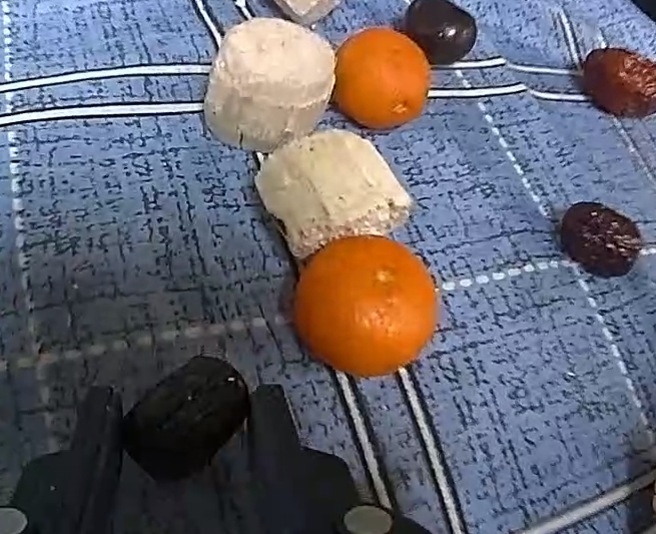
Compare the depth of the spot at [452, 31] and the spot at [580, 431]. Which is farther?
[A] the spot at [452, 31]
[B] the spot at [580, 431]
A
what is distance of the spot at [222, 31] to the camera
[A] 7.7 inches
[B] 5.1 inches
A
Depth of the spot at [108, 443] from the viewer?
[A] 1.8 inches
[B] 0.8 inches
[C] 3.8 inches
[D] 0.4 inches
C
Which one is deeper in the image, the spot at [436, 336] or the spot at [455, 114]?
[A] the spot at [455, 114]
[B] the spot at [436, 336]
A
